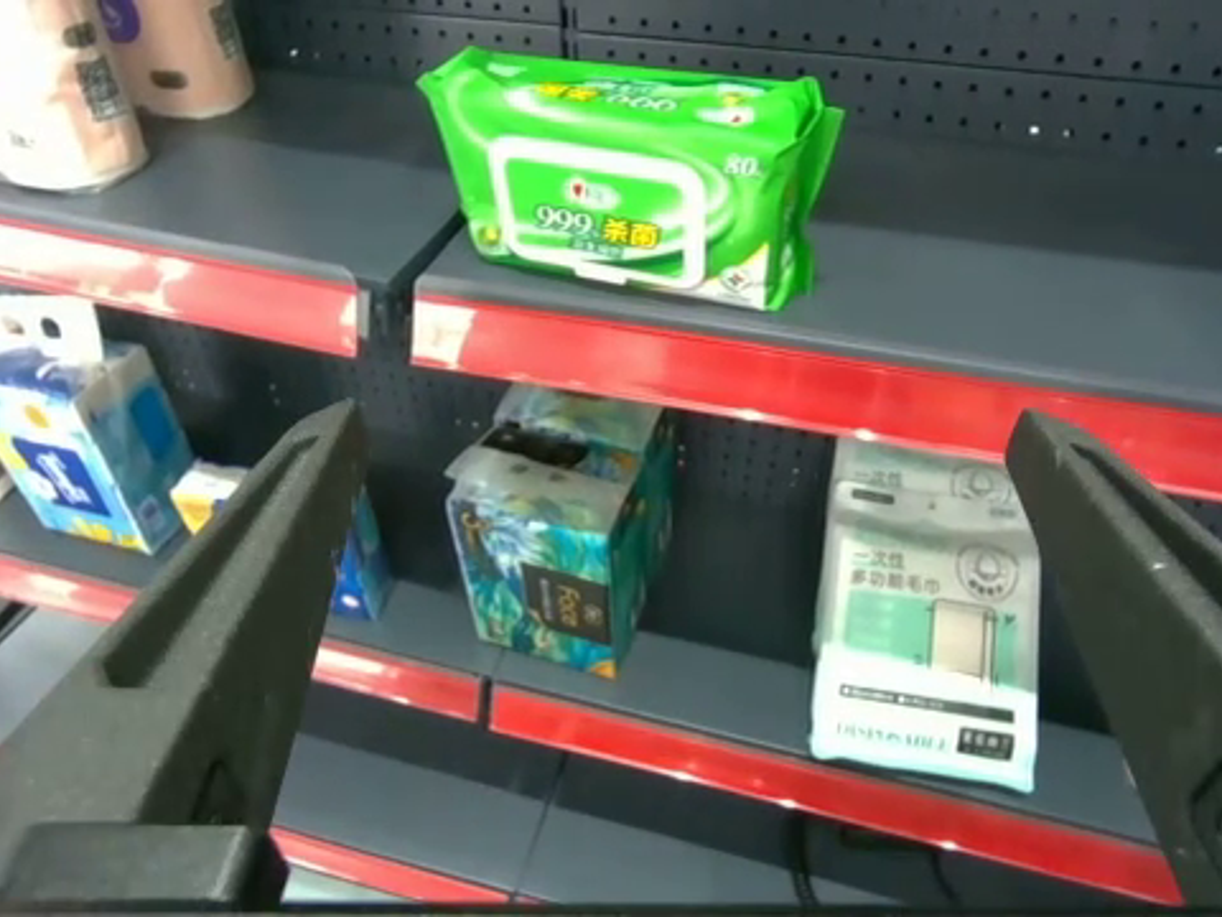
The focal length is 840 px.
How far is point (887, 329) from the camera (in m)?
0.420
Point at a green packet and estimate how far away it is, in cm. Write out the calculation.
Pixel: (640, 174)
Opposite edges: (452, 164), (815, 195)
Size in pixels = sqrt((815 - 452)^2 + (195 - 164)^2) = 364 px
Real size: about 18.2 cm
Distance = focal length * real size / size in pixels = 840 * 18.2 / 364 = 42.0 cm
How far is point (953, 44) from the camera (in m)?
0.566
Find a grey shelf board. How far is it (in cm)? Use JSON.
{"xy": [1195, 289], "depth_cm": 46.2}
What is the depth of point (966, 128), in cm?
59.5
